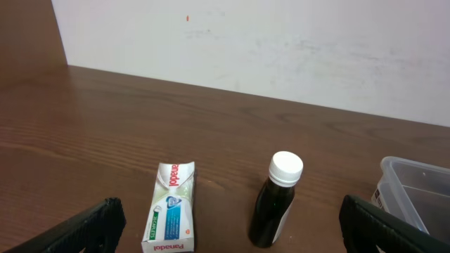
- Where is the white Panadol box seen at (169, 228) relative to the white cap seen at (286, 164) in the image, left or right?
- Left.
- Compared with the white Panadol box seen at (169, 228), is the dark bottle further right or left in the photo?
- Right.
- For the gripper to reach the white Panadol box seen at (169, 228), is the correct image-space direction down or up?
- Down.
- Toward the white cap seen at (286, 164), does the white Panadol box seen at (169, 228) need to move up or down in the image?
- Up.
